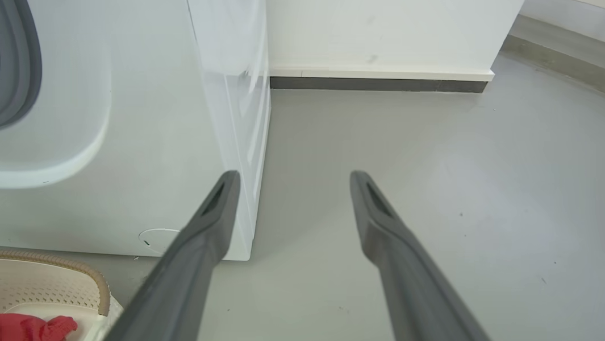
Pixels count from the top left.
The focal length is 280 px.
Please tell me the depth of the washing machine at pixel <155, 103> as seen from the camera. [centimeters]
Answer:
The camera is separated from the washing machine at pixel <155, 103> by 23.9 cm.
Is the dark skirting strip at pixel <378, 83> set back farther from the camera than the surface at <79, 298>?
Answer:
yep
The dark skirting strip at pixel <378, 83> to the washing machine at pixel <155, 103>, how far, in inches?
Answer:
Taking depth into account, the dark skirting strip at pixel <378, 83> and the washing machine at pixel <155, 103> are 30.6 in apart.
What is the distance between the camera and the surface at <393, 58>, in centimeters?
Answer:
Relative to the camera, the surface at <393, 58> sits at a depth of 82.5 cm.
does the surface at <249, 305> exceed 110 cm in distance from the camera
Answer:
nope
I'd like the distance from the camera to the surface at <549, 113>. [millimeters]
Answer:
The camera is separated from the surface at <549, 113> by 865 mm.
